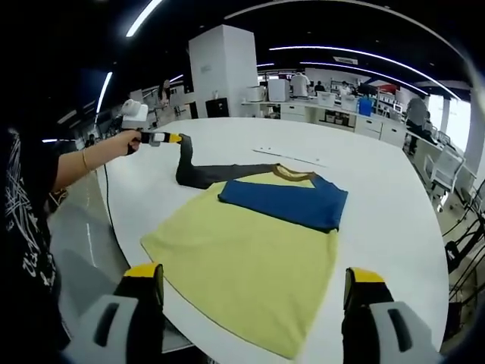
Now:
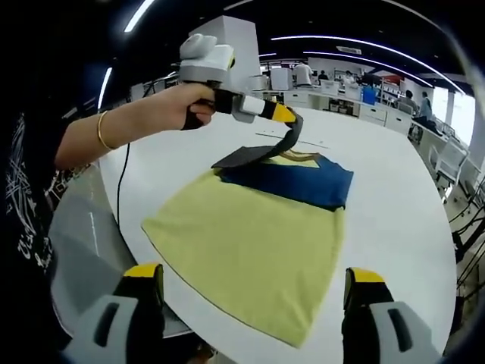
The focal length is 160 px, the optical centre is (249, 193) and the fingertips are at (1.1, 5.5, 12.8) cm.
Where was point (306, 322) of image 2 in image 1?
[300, 336]
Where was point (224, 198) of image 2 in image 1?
[221, 217]
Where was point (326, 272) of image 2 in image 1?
[318, 293]
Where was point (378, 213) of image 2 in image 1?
[371, 233]
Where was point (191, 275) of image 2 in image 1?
[190, 293]
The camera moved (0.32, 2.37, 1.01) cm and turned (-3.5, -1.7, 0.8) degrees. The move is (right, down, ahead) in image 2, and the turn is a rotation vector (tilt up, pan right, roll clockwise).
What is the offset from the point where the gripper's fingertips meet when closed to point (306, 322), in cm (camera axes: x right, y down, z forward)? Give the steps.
In image 1: (300, 336)
Lens distortion: too large to triangulate
Estimated depth ≈ 14.2 cm
Right of the camera ≈ 7.2 cm
Down from the camera ≈ 16.2 cm
From the fingertips = (right, down, depth) - fingertips = (7.2, 16.2, 14.2) - (1.1, 5.5, 12.8) = (6.1, 10.7, 1.4) cm
Between the fingers? no
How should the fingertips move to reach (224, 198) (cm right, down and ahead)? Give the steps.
In image 1: (221, 217)
Lens distortion: too large to triangulate
Estimated depth ≈ 32.6 cm
Right of the camera = (x - centre x) × depth / focal length = (224 - 249) × 32.6 / 160 = -5.1 cm
Down from the camera = (y - centre y) × depth / focal length = (198 - 193) × 32.6 / 160 = 1.0 cm
From the fingertips = (right, down, depth) - fingertips = (-5.1, 1.0, 32.6) - (1.1, 5.5, 12.8) = (-6.2, -4.5, 19.8) cm
Between the fingers? no
